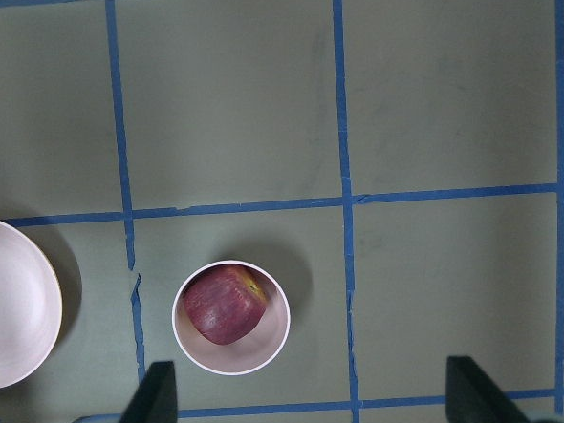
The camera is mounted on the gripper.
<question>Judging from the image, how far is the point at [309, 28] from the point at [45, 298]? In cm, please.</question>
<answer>I'd say 41.2 centimetres.</answer>
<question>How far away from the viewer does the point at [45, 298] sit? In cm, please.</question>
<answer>48.8 centimetres from the camera.</answer>
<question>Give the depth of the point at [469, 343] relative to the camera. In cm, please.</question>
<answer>Depth: 50.2 centimetres.</answer>
